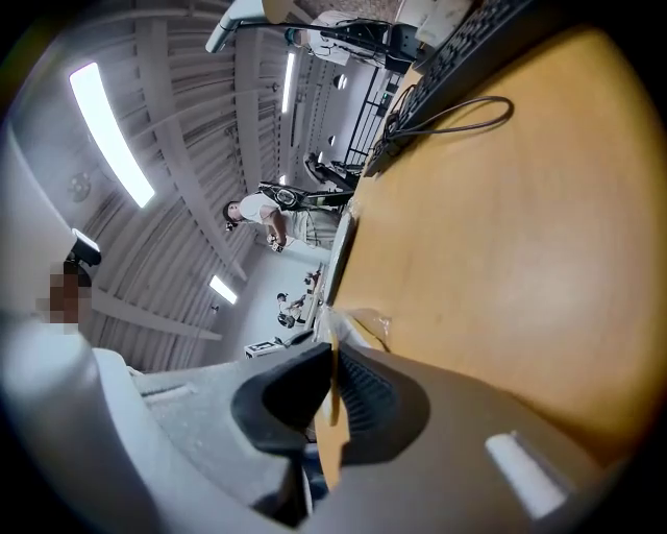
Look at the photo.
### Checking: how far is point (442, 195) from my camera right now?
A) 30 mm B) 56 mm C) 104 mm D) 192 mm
C)

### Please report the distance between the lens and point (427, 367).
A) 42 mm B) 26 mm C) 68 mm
C)

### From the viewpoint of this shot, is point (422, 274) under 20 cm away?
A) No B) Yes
B)

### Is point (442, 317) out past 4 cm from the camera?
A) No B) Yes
B)

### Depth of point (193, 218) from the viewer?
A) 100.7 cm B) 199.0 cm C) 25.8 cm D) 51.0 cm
B)

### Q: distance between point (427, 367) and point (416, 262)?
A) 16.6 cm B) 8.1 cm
B)

